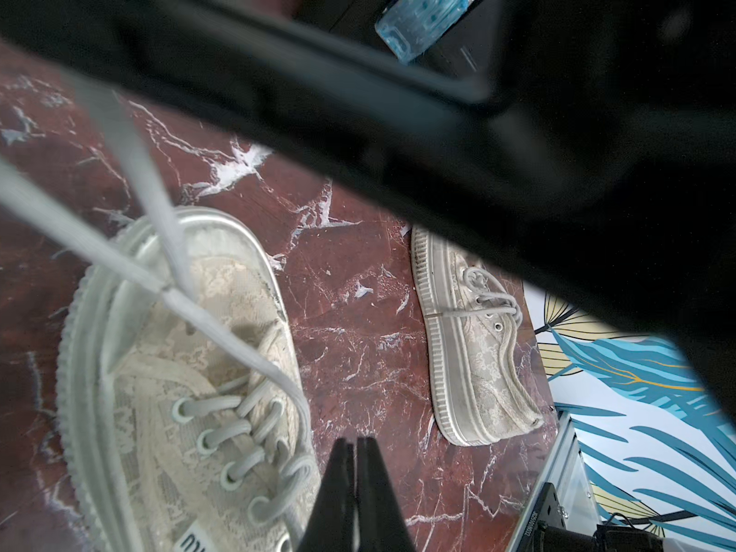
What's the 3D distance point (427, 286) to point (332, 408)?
6.3 in
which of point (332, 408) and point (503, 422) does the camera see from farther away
point (503, 422)
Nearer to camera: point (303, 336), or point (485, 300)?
point (303, 336)
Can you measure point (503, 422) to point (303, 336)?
8.2 in
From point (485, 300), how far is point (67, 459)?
12.8 in
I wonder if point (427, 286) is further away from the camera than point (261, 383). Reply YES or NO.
YES
